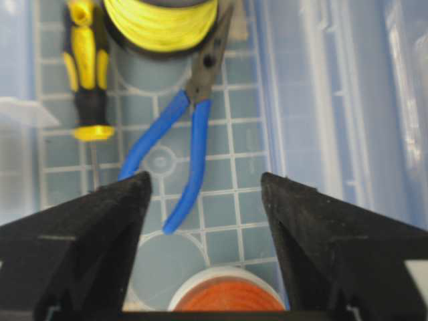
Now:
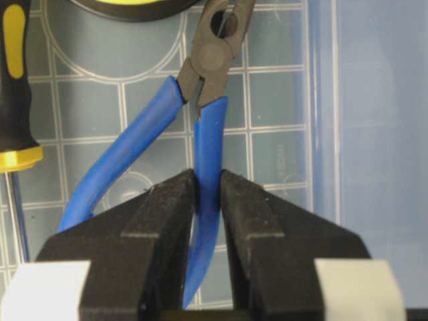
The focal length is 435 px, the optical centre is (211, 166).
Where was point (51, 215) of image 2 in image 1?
[112, 173]
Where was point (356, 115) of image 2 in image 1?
[292, 112]
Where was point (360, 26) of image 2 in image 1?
[289, 62]
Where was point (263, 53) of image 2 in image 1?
[235, 78]
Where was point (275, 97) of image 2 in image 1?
[243, 102]
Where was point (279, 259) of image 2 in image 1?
on the gripper
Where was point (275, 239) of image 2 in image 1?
on the gripper
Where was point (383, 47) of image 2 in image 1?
[303, 74]
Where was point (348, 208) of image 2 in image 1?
[293, 169]
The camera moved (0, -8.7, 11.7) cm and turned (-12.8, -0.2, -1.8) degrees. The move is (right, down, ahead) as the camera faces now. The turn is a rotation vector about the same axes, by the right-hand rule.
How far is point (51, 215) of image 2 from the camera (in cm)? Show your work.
Same point in image 1: (112, 173)
Lens distortion: small
With the camera's turn undone = (112, 173) rotated by (12.8, 0.2, 1.8) degrees = (113, 71)
Parallax in y = 71 - 215 = -144 px
Pixels from centre = 71 - 166 = -95 px
Depth = (focal length · move down - pixels from centre · move ahead) / parallax = (435 · (-8.7) - (-95) · 11.7) / (-144) = (-3784.5 - (-1111.5)) / (-144) = -2673 / (-144) = 18.6 cm
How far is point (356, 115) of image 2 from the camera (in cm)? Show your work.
Same point in image 1: (292, 112)
Lens distortion: small
With the camera's turn undone = (292, 112) rotated by (12.8, 0.2, 1.8) degrees = (301, 12)
Parallax in y = 12 - 115 = -103 px
Pixels from centre = 12 - 166 = -154 px
Depth = (focal length · move down - pixels from centre · move ahead) / parallax = (435 · (-8.7) - (-154) · 11.7) / (-103) = (-3784.5 - (-1801.8)) / (-103) = -1982.7 / (-103) = 19.2 cm
